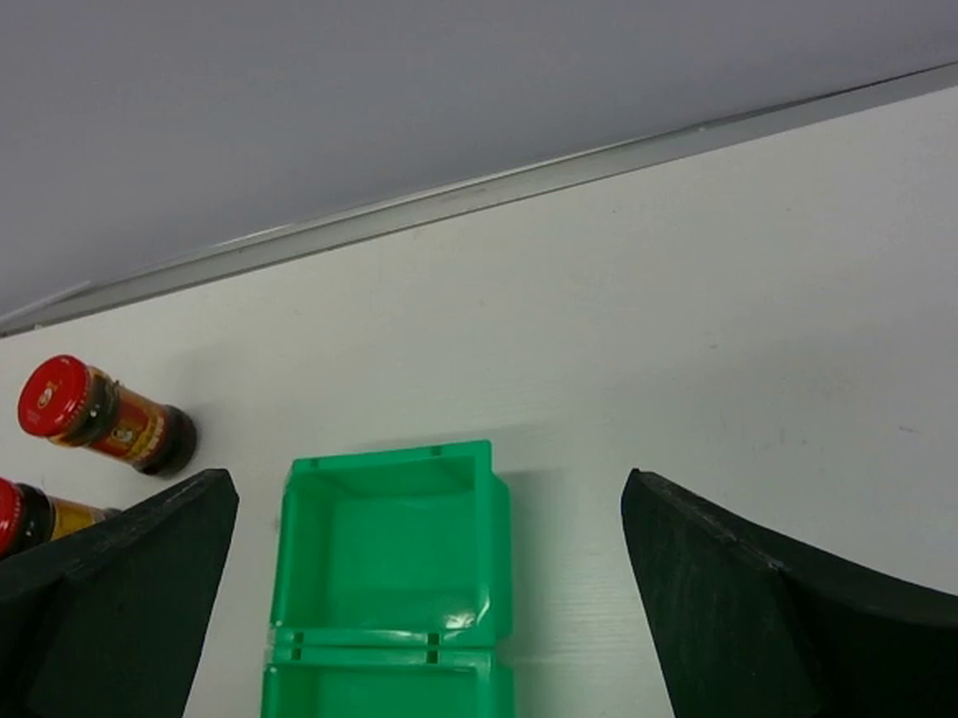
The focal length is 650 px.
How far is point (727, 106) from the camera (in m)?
0.508
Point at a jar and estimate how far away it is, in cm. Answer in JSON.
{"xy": [71, 405], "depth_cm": 47.5}
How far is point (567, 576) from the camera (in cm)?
42.7
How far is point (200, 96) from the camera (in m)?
0.501
